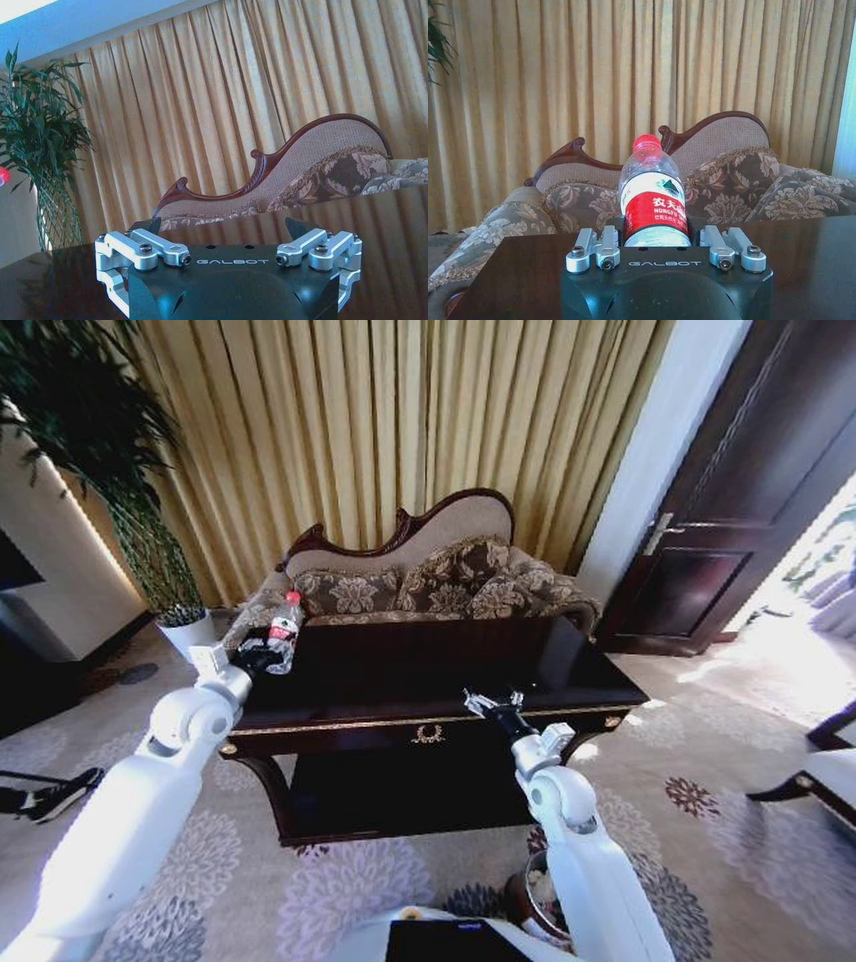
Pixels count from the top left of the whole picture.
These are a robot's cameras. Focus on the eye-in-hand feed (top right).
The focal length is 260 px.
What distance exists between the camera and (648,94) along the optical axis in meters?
2.20

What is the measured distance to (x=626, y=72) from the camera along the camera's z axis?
2.16m

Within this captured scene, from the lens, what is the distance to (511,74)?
2.02 meters

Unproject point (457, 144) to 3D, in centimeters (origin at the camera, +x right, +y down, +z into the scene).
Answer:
(-145.8, -14.8, 205.3)

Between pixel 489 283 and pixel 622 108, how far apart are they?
75.96 inches

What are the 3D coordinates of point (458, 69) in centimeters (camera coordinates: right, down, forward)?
(-136.8, -69.7, 193.9)

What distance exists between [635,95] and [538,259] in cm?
190.8

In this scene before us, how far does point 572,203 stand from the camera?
1.43 m

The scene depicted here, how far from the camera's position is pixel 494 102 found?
2036mm

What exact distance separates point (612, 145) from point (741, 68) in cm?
137.8

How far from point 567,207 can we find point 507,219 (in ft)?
1.08

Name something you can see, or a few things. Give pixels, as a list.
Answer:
- bottle (653,203)

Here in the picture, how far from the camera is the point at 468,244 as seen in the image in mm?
924

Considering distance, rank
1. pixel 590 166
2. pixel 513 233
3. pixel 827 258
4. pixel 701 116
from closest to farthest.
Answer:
1. pixel 827 258
2. pixel 513 233
3. pixel 590 166
4. pixel 701 116

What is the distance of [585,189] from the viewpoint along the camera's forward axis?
58.41 inches

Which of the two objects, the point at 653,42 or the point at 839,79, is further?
the point at 839,79

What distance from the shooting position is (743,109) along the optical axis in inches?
95.95

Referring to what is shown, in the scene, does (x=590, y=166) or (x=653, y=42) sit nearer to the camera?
(x=590, y=166)
